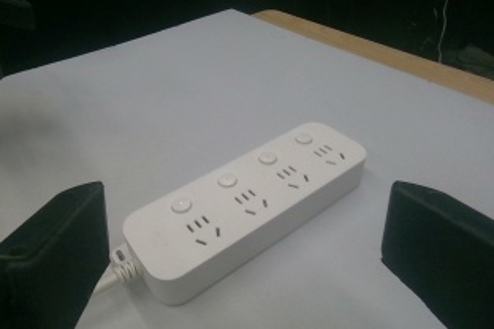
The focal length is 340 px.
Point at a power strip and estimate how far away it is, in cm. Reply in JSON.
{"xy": [203, 228], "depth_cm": 23.2}
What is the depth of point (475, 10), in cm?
150.0
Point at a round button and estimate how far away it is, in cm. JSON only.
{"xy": [181, 206], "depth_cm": 24.6}
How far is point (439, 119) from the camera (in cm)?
35.9
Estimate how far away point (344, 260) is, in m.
0.245
